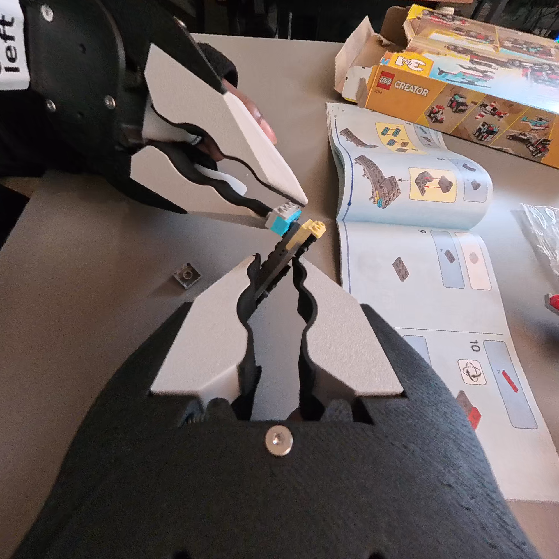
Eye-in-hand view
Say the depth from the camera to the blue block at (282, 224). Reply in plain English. The estimated depth of the blue block at (282, 224) from the camera is 12.9 cm.
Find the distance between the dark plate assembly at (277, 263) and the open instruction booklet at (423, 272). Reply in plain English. distance from the dark plate assembly at (277, 263) to the open instruction booklet at (423, 272) is roughly 13.4 cm
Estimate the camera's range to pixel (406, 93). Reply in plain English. The distance between the lens and pixel (406, 93) is 26.9 cm.
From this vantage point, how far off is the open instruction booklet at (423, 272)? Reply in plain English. The open instruction booklet at (423, 272) is at a depth of 19.3 cm.
